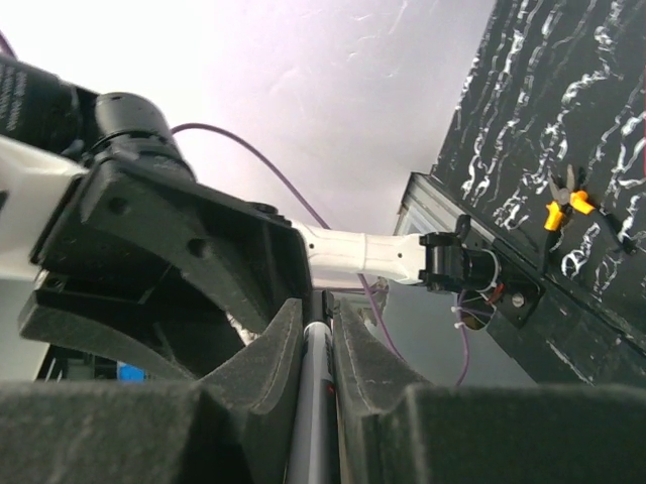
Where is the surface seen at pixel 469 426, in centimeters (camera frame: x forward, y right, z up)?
(3.2, 1.1, -1.4)

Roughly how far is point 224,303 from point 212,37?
65.6 centimetres

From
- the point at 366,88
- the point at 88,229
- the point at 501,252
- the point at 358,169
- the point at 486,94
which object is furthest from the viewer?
the point at 358,169

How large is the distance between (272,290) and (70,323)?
8.6 centimetres

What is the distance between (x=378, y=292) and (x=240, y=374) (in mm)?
921

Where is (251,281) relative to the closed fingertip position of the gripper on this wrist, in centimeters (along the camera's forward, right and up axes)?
(4.4, -2.4, 0.1)

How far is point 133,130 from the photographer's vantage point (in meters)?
0.236

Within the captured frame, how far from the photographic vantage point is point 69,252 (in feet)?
0.584

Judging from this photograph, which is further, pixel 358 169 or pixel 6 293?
pixel 6 293

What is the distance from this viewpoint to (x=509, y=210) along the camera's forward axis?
65.1cm

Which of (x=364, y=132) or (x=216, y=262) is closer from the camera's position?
(x=216, y=262)

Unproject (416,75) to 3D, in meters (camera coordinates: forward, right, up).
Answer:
(0.817, 0.174, 0.312)

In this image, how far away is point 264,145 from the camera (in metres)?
0.819

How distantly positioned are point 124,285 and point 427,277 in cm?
44.8

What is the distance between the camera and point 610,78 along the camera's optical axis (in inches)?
20.43

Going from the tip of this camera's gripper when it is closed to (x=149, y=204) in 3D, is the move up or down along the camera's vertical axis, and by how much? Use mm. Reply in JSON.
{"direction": "up", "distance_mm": 33}

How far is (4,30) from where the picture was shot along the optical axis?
25.39 inches

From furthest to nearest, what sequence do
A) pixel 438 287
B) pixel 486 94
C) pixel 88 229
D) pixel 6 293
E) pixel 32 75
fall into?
1. pixel 6 293
2. pixel 486 94
3. pixel 438 287
4. pixel 32 75
5. pixel 88 229

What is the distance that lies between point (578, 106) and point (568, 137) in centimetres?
4.0

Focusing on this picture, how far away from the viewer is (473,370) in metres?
0.678

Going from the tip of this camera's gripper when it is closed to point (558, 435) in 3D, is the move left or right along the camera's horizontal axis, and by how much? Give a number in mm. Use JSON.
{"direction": "right", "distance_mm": 25}

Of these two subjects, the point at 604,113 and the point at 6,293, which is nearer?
the point at 604,113

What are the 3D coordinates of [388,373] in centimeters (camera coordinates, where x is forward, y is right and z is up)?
(8.1, 1.2, -2.5)

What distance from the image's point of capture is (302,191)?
881mm

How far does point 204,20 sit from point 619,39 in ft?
1.908

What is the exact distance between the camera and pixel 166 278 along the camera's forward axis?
0.681 feet

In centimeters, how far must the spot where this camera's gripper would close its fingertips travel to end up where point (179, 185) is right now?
7.1
